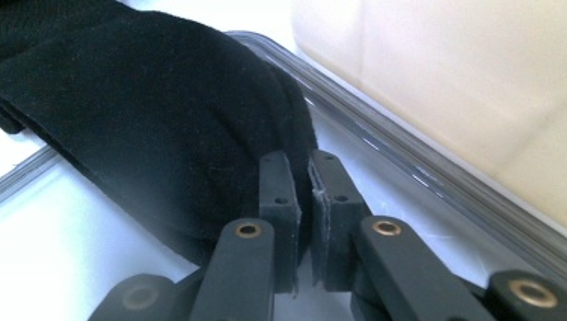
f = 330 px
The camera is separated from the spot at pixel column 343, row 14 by eleven centimetres.
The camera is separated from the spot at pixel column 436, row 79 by ten centimetres.
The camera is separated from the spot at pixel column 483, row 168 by eleven centimetres.
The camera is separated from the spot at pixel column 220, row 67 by thirteen centimetres.
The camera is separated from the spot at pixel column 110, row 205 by twelve centimetres.
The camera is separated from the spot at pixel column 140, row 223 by eleven centimetres.
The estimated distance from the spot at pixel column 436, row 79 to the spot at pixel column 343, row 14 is four centimetres.
